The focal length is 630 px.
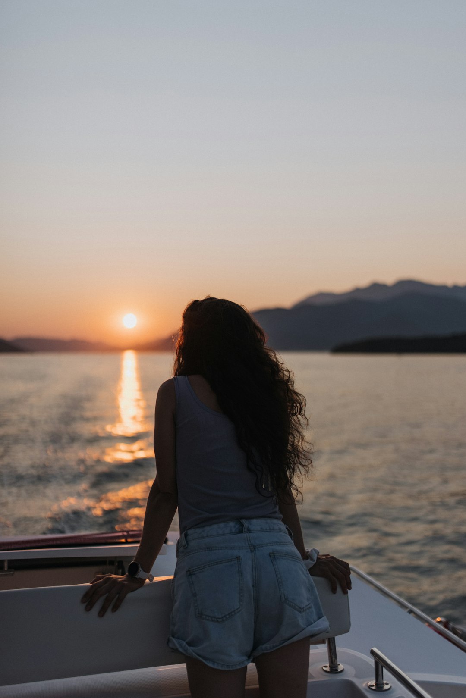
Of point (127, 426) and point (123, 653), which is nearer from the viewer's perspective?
point (123, 653)

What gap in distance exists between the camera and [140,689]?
218 centimetres

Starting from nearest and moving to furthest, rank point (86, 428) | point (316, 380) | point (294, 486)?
point (294, 486), point (86, 428), point (316, 380)

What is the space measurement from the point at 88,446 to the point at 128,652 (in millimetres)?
20109

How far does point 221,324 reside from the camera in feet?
6.58

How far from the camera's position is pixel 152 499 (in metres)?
1.94

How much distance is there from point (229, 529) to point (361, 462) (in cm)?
1957

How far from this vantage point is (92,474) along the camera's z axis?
16.8 m

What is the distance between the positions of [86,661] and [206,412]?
791mm

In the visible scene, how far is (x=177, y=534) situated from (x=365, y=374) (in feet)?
234

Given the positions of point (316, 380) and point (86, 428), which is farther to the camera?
point (316, 380)

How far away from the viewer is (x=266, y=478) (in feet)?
6.01

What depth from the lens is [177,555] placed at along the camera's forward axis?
72.4 inches

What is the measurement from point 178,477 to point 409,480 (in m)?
17.5

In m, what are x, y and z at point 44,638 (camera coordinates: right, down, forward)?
(-0.53, 0.81, 1.77)

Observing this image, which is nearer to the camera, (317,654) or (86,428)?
(317,654)

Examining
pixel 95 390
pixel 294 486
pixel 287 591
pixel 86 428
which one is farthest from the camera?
pixel 95 390

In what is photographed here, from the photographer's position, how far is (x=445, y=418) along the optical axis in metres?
32.3

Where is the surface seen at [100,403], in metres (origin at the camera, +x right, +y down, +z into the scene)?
(-7.58, 3.10, 35.97)

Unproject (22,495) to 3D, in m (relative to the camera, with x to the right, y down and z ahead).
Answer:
(-4.81, 3.34, 14.41)

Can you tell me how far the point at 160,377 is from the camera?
232ft

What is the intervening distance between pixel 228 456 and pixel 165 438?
0.20m

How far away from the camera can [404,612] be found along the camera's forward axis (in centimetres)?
403
